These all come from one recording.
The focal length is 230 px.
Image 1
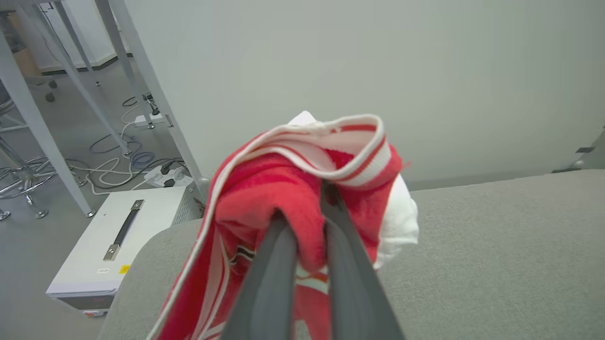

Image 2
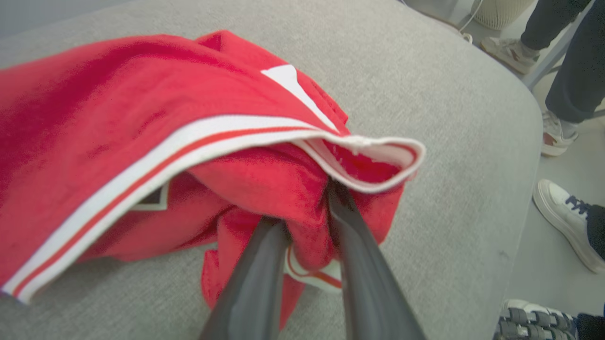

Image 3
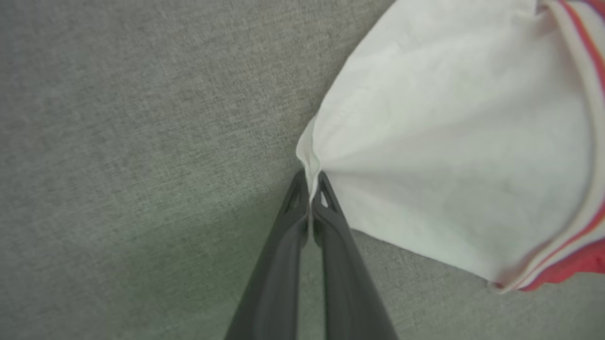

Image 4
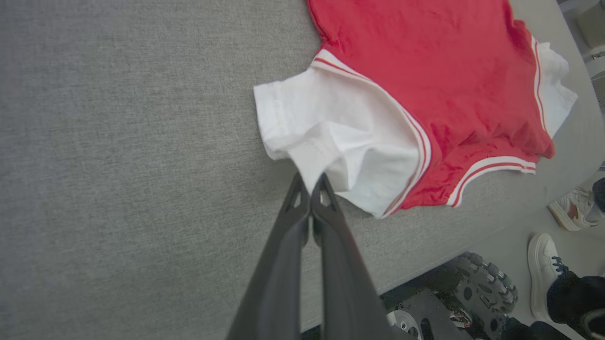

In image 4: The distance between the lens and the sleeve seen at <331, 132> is 12.9 cm.
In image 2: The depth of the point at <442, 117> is 25.9 cm.
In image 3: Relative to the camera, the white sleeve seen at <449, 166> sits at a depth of 10.0 cm.
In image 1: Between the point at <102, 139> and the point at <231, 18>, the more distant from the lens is the point at <102, 139>.
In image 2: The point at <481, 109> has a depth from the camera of 28.4 cm.
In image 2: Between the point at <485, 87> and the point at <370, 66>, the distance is 17.5 cm.
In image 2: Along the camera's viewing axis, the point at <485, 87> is 31.3 cm out.
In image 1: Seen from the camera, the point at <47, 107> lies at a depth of 163.8 cm.
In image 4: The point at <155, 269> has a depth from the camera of 13.1 cm.
